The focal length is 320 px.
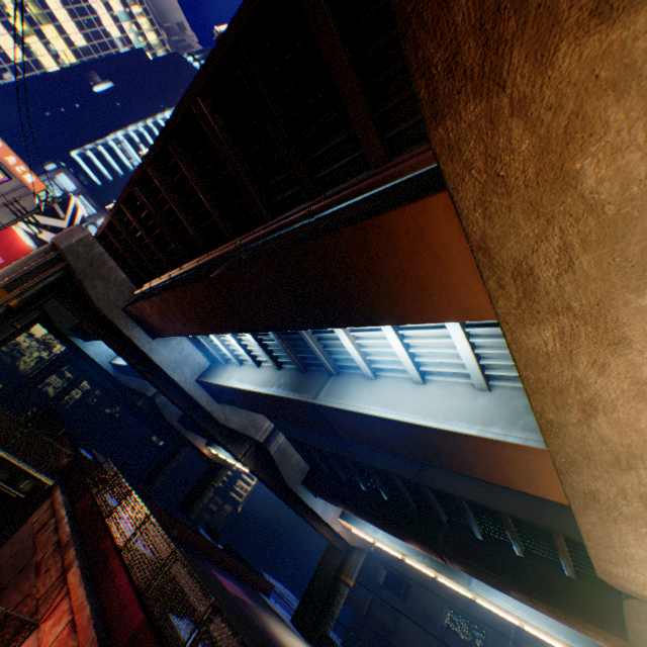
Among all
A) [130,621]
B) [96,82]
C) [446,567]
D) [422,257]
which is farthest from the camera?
[96,82]

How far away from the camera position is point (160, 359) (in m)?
17.6

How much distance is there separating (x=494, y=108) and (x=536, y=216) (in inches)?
37.7

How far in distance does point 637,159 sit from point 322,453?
21868mm

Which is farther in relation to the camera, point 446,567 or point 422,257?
point 446,567

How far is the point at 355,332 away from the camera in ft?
31.6

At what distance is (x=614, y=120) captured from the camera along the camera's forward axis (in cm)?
216

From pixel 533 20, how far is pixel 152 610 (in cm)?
1208

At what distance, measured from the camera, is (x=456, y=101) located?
101 inches

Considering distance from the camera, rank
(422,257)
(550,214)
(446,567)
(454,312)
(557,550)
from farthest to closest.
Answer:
(446,567), (557,550), (454,312), (422,257), (550,214)

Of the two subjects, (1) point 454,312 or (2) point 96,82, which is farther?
(2) point 96,82

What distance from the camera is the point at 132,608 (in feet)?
26.9

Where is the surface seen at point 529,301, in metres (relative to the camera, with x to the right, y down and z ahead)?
(2.15, -0.23, 3.38)

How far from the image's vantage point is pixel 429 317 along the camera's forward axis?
5.50m

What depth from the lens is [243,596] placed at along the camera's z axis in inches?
875

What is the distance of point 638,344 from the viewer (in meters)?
3.08

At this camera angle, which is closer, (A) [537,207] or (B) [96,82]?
(A) [537,207]

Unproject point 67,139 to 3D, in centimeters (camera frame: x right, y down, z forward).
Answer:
(-3765, -2711, 4753)

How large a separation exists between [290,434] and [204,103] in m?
20.2

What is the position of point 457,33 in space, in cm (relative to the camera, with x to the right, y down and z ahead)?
(99, -213, 238)

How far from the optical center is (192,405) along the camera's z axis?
2003 centimetres

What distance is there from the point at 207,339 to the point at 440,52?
667 inches

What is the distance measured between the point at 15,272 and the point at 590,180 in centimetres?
1959
